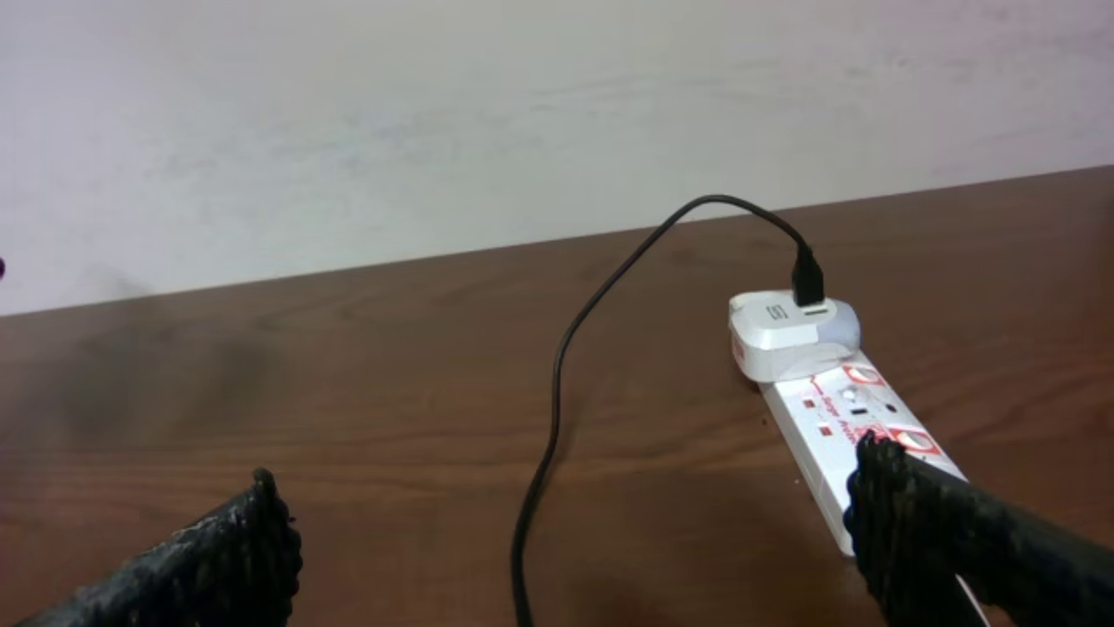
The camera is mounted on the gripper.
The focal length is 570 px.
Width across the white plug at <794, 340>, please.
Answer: approx. 4.7 cm
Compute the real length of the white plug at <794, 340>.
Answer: approx. 7.0 cm
